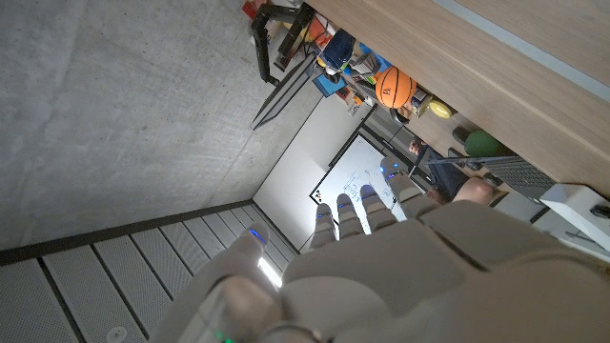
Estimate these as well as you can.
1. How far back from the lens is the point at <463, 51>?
1.1 ft
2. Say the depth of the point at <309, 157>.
8.1 ft
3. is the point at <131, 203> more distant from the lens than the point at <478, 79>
yep
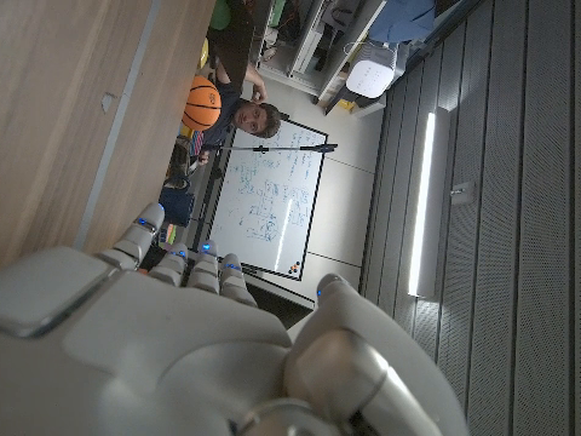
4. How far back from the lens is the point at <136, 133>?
1.0 ft
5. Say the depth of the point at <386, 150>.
8.6 ft
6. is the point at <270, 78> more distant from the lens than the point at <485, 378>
yep
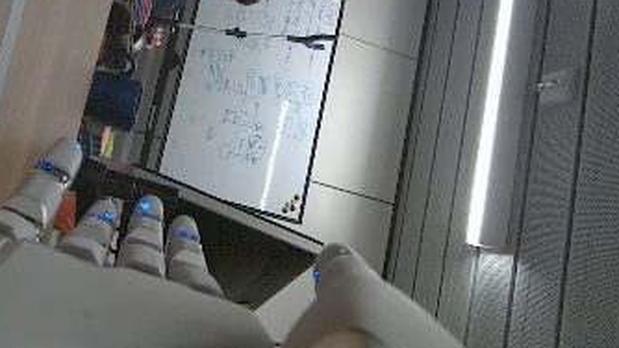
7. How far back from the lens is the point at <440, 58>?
8.3 ft
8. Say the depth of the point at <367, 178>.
8.3 ft
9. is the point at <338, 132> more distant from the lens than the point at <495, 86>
yep
